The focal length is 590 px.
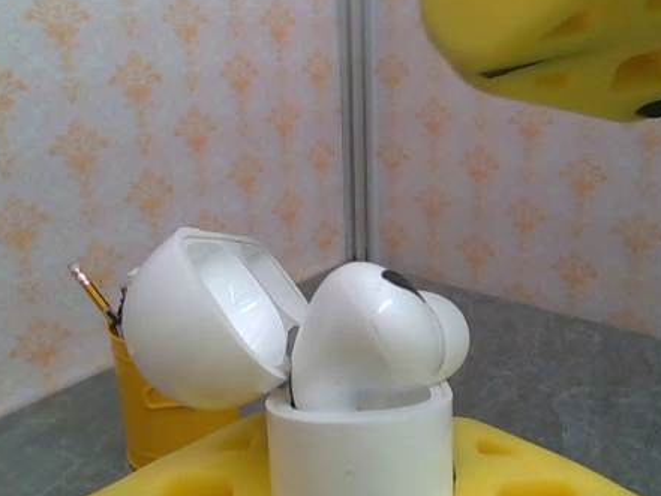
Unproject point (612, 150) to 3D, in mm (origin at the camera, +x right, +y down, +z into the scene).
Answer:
(330, -114, 670)

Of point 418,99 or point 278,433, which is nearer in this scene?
point 278,433

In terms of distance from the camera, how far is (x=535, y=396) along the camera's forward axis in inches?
21.06

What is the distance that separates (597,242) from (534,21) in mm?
712

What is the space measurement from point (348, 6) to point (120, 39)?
35.1 centimetres

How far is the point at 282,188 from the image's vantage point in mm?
819

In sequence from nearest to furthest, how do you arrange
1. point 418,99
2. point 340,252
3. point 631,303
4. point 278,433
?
point 278,433, point 631,303, point 418,99, point 340,252

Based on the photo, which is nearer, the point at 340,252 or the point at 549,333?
the point at 549,333

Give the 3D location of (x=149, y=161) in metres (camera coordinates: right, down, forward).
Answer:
(-0.200, -0.096, 0.658)

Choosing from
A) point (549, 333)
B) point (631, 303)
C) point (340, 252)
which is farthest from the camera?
point (340, 252)

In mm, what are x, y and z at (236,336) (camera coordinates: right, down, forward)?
(-10, 9, 62)

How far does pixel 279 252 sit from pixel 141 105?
0.286 metres

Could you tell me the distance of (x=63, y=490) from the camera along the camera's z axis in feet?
1.480

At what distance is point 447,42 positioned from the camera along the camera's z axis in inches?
3.02

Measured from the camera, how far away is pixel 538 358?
1.967 feet

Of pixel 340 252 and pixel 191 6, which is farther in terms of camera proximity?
pixel 340 252

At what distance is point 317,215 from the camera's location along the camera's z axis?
0.883 metres

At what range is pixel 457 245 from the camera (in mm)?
845

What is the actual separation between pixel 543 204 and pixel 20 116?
23.43 inches

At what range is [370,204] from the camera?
3.016ft

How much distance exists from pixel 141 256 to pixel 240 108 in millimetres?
220

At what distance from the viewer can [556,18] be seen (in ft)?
0.218

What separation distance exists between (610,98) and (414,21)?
76.7cm
